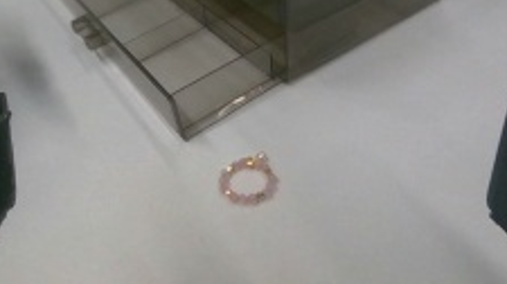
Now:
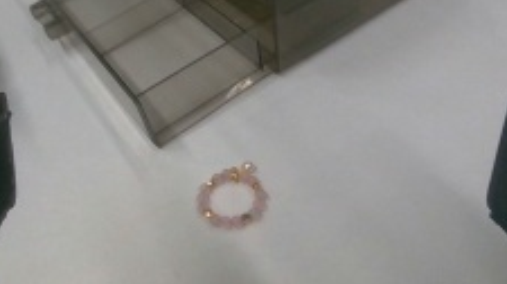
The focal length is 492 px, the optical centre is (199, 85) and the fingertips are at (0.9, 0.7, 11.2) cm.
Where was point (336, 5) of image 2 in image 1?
[337, 27]
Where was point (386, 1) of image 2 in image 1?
[379, 26]
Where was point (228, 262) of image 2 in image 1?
[245, 230]
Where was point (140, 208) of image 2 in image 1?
[170, 188]
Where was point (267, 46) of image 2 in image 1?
[277, 59]
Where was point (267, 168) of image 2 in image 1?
[277, 158]
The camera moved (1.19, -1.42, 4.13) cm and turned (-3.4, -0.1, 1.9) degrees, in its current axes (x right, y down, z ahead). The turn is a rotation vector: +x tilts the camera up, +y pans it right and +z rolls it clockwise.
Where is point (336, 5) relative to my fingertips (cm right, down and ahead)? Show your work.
In image 1: (337, 27)
Lens distortion: small, but there's too little parallax to triangulate reliably
Depth by eye ≈ 23.6 cm
Right of the camera = (x - centre x) * depth / focal length = (336 - 199) * 23.6 / 492 = 6.6 cm
Down from the camera = (y - centre y) * depth / focal length = (5 - 85) * 23.6 / 492 = -3.8 cm
Offset = (right, down, depth) - fingertips = (6.6, -3.8, 23.6) - (0.9, 0.7, 11.2) = (5.7, -4.5, 12.4) cm
If I closed now, would that point be between the fingertips? no
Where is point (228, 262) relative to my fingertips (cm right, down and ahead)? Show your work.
In image 1: (245, 230)
Lens distortion: small
With the camera's turn undone = (245, 230) rotated by (3.4, 0.1, -1.9) degrees = (249, 197)
Shift in y = 197 - 262 = -65 px
Pixels from centre = 197 - 85 = 112 px
Depth = (focal length * move down - pixels from centre * move ahead) / shift = (492 * (-1.42) - 112 * 4.13) / (-65) = (-698.64 - 462.56) / (-65) = -1161.2 / (-65) = 17.9 cm
Right of the camera = (x - centre x) * depth / focal length = (228 - 199) * 17.9 / 492 = 1.1 cm
Down from the camera = (y - centre y) * depth / focal length = (262 - 85) * 17.9 / 492 = 6.4 cm
Offset = (right, down, depth) - fingertips = (1.1, 6.4, 17.9) - (0.9, 0.7, 11.2) = (0.2, 5.7, 6.7) cm
If I closed now, would that point be between the fingertips? no
